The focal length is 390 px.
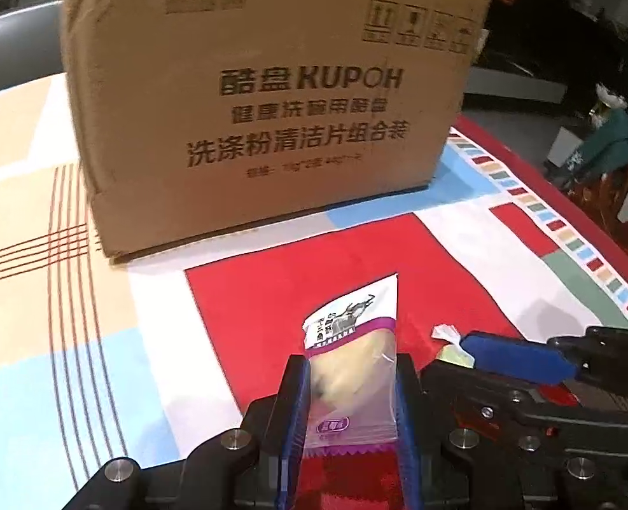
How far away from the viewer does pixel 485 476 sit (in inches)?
2.47

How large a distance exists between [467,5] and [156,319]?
0.783ft

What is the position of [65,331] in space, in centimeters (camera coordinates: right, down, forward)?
(-12.2, 3.6, 16.1)

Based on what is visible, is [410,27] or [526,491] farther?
[410,27]

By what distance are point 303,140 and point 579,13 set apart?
381.4 cm

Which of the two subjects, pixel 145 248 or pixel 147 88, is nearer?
pixel 147 88

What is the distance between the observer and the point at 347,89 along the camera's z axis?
0.624 ft

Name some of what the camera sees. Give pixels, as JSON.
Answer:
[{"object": "clear packet", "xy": [349, 381]}]

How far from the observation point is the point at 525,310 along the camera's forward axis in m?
0.211

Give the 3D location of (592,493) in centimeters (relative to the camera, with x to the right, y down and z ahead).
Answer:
(5.3, 4.7, 5.1)

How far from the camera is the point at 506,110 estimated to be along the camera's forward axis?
270.9 cm

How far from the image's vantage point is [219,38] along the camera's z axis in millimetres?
141

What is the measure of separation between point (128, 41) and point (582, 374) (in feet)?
0.775

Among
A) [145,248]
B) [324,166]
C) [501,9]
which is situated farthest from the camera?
[501,9]

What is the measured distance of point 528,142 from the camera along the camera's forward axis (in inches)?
91.03

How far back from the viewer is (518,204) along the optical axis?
0.978ft

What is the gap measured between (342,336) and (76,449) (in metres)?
0.119

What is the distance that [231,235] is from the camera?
0.733ft
